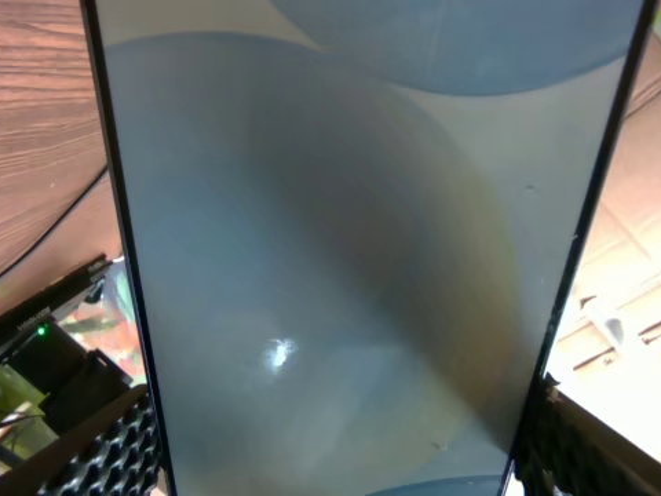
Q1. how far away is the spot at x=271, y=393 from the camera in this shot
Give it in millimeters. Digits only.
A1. 83

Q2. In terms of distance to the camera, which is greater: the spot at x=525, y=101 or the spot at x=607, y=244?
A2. spot at x=607, y=244

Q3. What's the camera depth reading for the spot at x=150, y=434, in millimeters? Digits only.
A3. 85

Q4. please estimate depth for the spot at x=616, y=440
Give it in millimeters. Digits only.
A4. 70

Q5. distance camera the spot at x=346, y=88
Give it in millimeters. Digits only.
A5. 63

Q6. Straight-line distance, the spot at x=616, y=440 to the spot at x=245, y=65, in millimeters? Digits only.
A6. 79

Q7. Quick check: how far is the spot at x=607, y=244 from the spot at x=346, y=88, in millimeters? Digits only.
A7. 981

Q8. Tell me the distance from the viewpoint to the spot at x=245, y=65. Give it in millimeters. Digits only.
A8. 61

